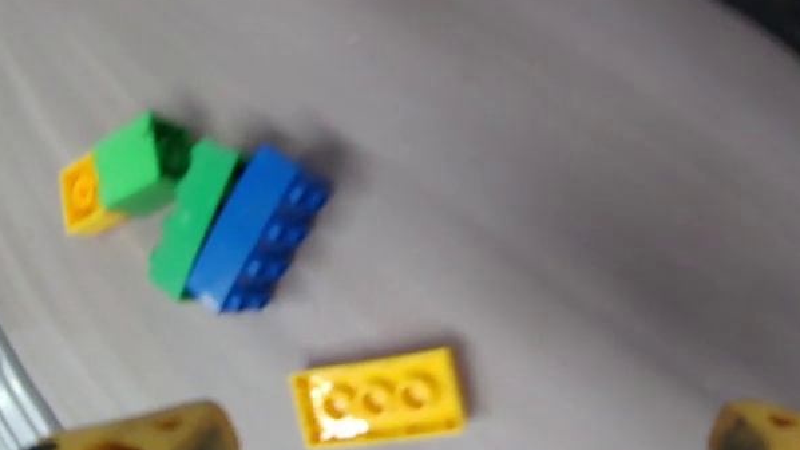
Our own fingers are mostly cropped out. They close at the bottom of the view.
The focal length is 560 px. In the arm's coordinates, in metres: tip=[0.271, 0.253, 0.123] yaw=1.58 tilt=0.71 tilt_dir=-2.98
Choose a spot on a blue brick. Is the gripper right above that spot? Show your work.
Blue brick: pixel (274, 202)
Going straight down, the gripper lands at: (528, 363)
Offset right in the image ~ -0.086 m
Offset up in the image ~ 0.058 m
Image right, in the arm's axes = (cos(yaw), sin(yaw)) = (cos(1.58), sin(1.58)) = (-0.009, 1.000)
Image up, in the arm's axes = (-sin(yaw), cos(yaw)) = (-1.000, -0.009)
Move = offset right * image right + offset up * image up = -0.086 * (-0.009, 1.000) + 0.058 * (-1.000, -0.009) = (-0.057, -0.087) m
Goal = tip + move = (0.271, 0.253) + (-0.057, -0.087) = (0.214, 0.166) m
Length of the move = sqrt((-0.057)**2 + (-0.087)**2) = 0.104 m
Lined up (within 0.02 m)? 0.104 >= 0.02, so no
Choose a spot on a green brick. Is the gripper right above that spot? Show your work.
Green brick: pixel (214, 164)
Going straight down, the gripper lands at: (528, 363)
Offset right in the image ~ -0.114 m
Offset up in the image ~ 0.073 m
Image right, in the arm's axes = (cos(yaw), sin(yaw)) = (cos(1.58), sin(1.58)) = (-0.009, 1.000)
Image up, in the arm's axes = (-sin(yaw), cos(yaw)) = (-1.000, -0.009)
Move = offset right * image right + offset up * image up = -0.114 * (-0.009, 1.000) + 0.073 * (-1.000, -0.009) = (-0.072, -0.115) m
Goal = tip + move = (0.271, 0.253) + (-0.072, -0.115) = (0.199, 0.138) m
Length of the move = sqrt((-0.072)**2 + (-0.115)**2) = 0.136 m
Lined up (within 0.02 m)? 0.136 >= 0.02, so no
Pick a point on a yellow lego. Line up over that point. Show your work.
Yellow lego: pixel (389, 398)
Going straight down, the gripper lands at: (528, 363)
Offset right in the image ~ -0.050 m
Offset up in the image ~ -0.013 m
Image right, in the arm's axes = (cos(yaw), sin(yaw)) = (cos(1.58), sin(1.58)) = (-0.009, 1.000)
Image up, in the arm's axes = (-sin(yaw), cos(yaw)) = (-1.000, -0.009)
Move = offset right * image right + offset up * image up = -0.050 * (-0.009, 1.000) + (-0.013) * (-1.000, -0.009) = (0.013, -0.050) m
Goal = tip + move = (0.271, 0.253) + (0.013, -0.050) = (0.284, 0.203) m
Length of the move = sqrt(0.013**2 + (-0.050)**2) = 0.052 m
Lined up to begin with (within 0.02 m)? 0.052 >= 0.02, so no
